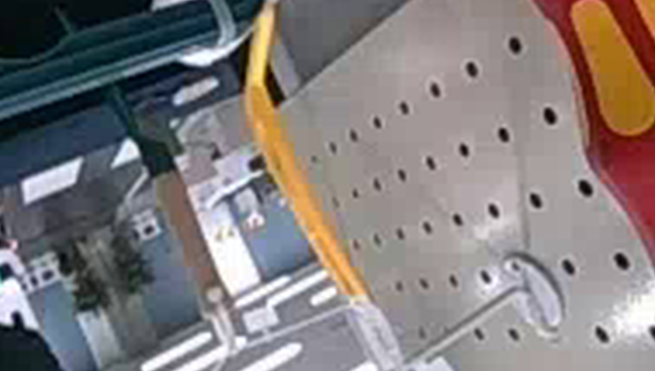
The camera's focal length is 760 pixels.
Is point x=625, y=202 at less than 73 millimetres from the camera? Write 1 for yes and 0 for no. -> 0
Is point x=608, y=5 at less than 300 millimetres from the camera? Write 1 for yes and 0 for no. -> 1
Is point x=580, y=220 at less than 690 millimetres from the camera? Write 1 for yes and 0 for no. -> 1
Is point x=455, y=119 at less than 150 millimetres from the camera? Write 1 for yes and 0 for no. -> 0
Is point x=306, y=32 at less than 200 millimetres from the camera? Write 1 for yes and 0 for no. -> 0
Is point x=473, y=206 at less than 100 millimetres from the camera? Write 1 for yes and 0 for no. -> 0
